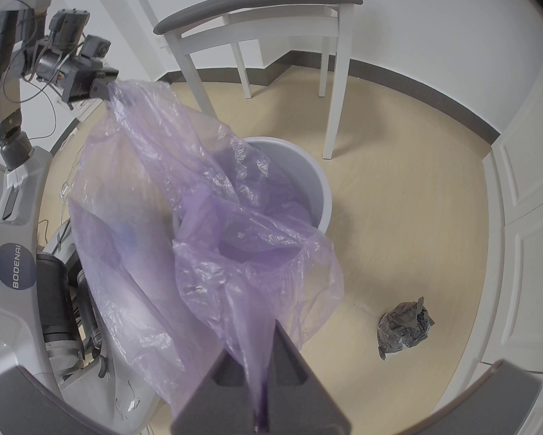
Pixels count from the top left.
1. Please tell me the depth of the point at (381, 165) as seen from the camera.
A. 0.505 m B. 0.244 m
A. 0.505 m
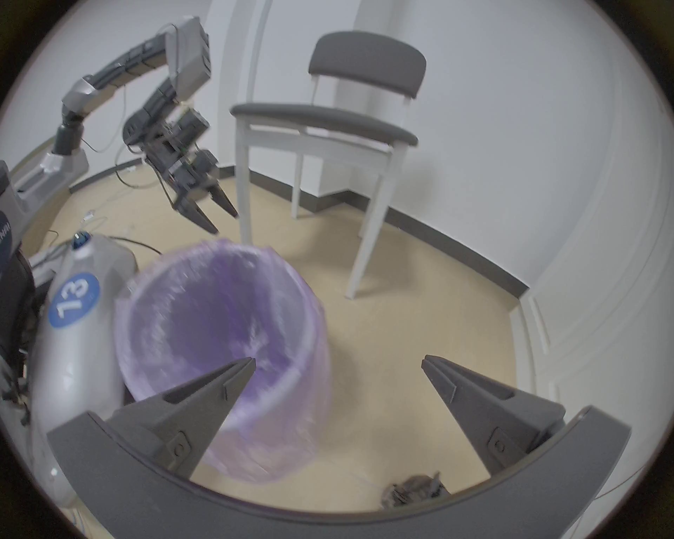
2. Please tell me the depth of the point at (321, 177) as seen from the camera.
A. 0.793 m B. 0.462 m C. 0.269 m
A. 0.793 m
